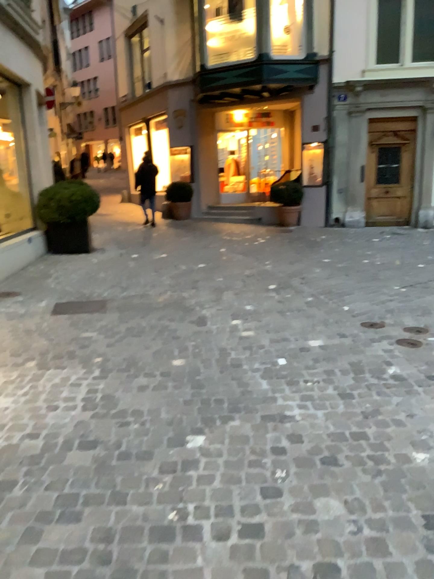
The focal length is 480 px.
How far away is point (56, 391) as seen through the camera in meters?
2.91

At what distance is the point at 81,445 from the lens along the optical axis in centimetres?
233

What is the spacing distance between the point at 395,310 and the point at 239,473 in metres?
2.89

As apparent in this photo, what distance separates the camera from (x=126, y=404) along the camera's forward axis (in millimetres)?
2736

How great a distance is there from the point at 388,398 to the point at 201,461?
1.23 meters

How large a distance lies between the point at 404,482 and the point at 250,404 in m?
0.94

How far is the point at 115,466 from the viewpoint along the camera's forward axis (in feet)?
7.10

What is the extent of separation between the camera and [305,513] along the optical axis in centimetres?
186

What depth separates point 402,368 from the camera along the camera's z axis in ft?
10.5

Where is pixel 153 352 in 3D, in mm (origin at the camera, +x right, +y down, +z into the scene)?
(-454, 508, 3516)

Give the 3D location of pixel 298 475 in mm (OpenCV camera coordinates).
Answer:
(356, 830, 2088)

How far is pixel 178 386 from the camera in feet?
9.75

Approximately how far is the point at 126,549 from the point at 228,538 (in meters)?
0.36

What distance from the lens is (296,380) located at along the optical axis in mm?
3064

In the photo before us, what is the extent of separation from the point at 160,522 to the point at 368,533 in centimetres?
76

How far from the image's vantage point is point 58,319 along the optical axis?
14.2 ft

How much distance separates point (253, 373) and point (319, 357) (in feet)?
1.82

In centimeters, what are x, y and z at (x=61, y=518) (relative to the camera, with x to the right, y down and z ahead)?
(-59, 89, 183)
